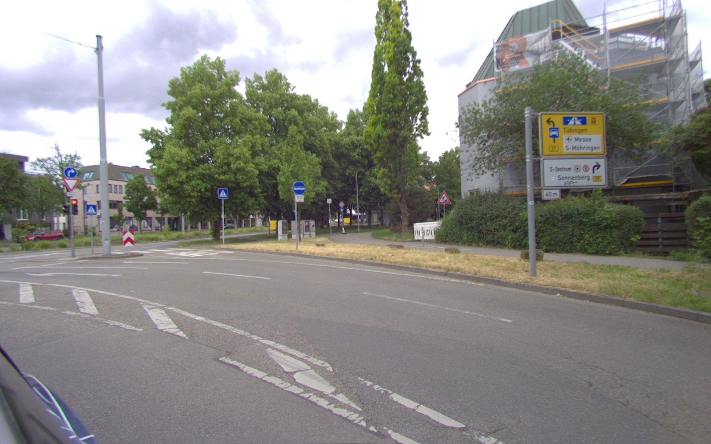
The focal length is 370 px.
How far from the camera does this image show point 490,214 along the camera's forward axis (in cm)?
1710

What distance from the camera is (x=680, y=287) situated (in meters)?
6.67

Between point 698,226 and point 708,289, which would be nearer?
point 708,289

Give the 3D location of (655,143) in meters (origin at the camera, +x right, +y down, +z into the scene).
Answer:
(12.60, -3.11, 15.26)

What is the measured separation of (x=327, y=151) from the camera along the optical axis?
3792 cm

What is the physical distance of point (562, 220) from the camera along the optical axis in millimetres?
14529

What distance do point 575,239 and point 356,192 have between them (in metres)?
28.4

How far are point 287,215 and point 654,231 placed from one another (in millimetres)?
27722

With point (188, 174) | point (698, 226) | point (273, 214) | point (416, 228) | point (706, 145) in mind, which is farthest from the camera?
point (273, 214)

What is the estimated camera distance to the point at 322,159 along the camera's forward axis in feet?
124

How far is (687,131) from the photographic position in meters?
15.8

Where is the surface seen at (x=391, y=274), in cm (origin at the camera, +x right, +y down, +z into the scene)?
(116, 144, 1022)

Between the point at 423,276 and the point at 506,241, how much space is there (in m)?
8.78

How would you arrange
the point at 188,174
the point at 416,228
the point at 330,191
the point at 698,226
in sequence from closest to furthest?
1. the point at 698,226
2. the point at 416,228
3. the point at 188,174
4. the point at 330,191

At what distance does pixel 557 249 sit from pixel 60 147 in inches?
2284

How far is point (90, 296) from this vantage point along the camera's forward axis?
25.8 feet

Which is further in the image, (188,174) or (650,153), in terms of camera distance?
(188,174)

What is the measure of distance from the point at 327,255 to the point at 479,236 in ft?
27.1

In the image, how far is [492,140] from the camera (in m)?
19.1

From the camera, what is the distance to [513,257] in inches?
470

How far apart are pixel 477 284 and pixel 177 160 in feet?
71.3

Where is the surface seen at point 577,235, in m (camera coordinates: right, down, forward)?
(8.69, 0.54, 14.09)

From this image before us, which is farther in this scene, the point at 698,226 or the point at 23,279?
the point at 698,226
